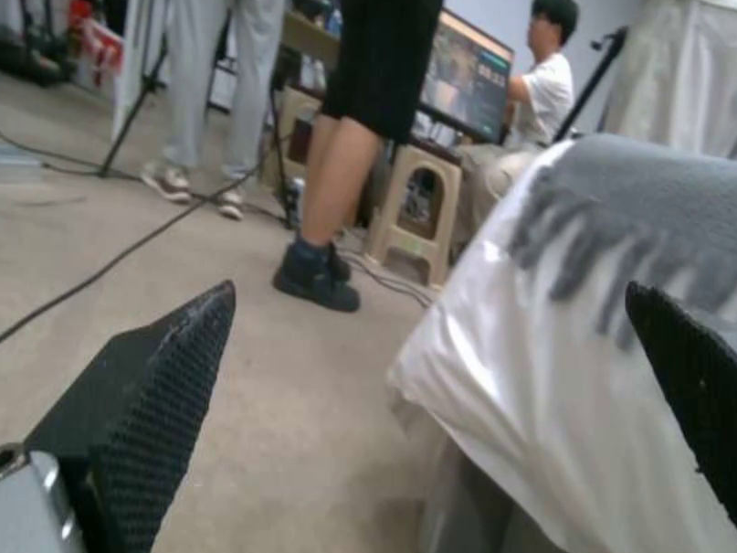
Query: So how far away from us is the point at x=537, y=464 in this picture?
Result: Close to 44.5 centimeters.
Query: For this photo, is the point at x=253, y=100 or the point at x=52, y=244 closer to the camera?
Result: The point at x=52, y=244 is nearer the lens.
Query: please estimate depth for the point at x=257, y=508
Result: The camera is 62.0 centimeters from the point at x=257, y=508.
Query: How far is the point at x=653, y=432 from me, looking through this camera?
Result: The depth is 34.8 centimeters.
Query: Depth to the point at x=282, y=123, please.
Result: That's 208.4 centimeters.
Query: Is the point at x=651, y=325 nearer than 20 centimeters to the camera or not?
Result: Yes.
